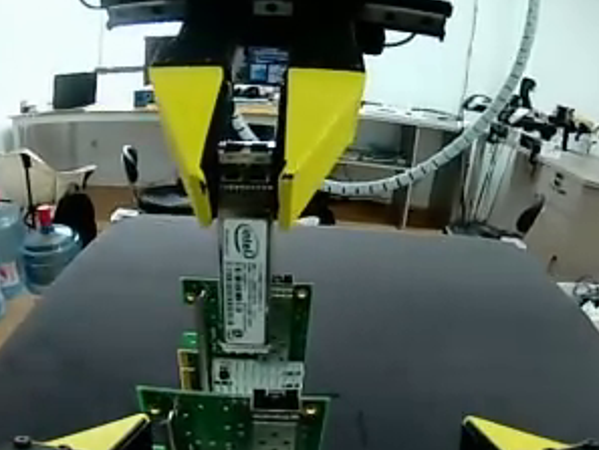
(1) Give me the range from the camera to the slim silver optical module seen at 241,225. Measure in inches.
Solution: 5.1
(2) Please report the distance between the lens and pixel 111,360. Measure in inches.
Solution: 13.6
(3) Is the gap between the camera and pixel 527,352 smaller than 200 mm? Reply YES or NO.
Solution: NO
